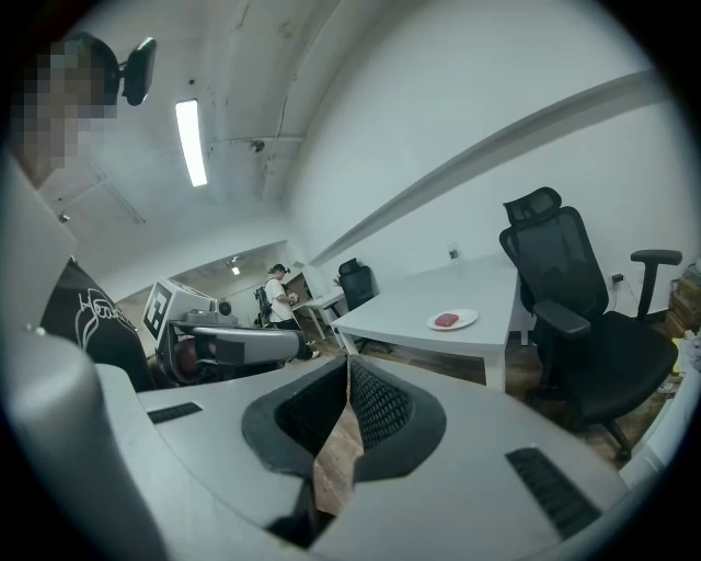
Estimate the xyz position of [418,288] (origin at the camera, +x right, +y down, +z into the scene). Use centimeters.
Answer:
(45.9, 7.7, 106.8)

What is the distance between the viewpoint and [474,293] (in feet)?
2.029

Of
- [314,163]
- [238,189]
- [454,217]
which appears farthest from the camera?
[238,189]

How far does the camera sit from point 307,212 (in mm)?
2570

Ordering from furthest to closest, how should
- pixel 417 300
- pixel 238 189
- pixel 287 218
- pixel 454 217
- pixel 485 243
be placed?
pixel 287 218 → pixel 238 189 → pixel 454 217 → pixel 485 243 → pixel 417 300

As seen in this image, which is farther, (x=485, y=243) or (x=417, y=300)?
(x=485, y=243)

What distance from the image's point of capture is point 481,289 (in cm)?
61.2

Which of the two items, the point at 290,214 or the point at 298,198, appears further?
the point at 290,214

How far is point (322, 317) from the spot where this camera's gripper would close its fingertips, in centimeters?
349.5

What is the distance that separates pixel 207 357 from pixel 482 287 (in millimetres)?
877

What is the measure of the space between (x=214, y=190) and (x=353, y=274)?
283.4cm

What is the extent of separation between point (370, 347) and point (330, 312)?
0.718m

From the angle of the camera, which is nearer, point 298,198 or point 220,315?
point 220,315

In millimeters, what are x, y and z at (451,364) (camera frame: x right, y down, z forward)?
(820, 708, 1135)

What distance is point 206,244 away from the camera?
93.34 inches

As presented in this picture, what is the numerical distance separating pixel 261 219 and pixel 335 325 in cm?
292.0

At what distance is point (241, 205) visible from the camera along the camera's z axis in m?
2.794

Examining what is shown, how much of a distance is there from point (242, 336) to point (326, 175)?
2238 mm

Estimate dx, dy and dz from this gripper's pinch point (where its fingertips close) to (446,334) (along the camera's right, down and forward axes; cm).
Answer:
(30.3, 12.5, 35.1)

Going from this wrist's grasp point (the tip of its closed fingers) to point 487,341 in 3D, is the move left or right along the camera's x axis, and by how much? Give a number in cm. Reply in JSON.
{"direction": "right", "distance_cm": 35.3}

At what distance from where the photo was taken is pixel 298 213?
282.1cm

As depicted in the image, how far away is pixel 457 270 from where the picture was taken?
3.481ft

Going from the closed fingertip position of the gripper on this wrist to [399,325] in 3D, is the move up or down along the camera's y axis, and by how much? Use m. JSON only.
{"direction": "down", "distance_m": 0.152}

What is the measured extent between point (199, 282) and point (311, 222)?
13.688 feet

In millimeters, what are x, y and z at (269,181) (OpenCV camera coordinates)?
(-1458, -1734, 2573)

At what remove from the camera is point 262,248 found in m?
3.074

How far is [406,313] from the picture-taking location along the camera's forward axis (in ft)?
2.477
